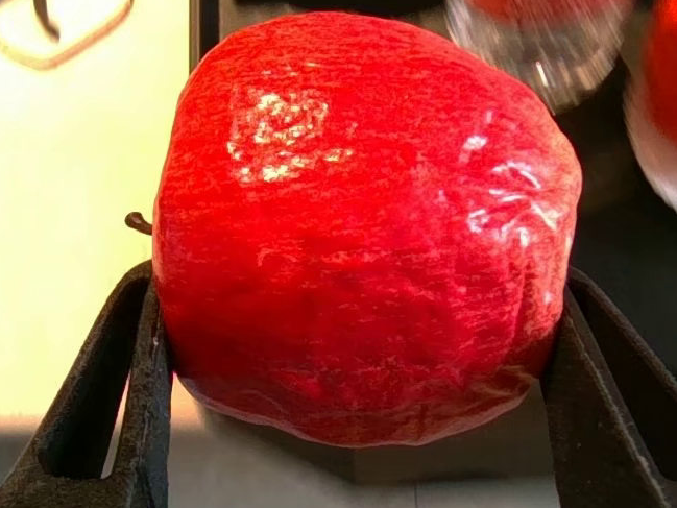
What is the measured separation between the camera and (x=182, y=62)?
1.204 feet

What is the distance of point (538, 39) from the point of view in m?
0.258

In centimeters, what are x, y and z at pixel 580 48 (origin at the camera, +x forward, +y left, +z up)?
(26.9, -9.2, 7.9)

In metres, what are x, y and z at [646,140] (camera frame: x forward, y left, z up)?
(0.280, -0.123, 0.045)

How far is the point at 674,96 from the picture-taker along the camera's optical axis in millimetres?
260

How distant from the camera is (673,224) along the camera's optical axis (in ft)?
0.934

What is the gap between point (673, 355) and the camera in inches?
10.56

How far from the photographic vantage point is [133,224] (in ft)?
1.076

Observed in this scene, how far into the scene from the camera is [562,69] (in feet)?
0.915

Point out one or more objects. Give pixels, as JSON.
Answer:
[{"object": "red fruit", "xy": [360, 222]}]

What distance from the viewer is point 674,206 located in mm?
276
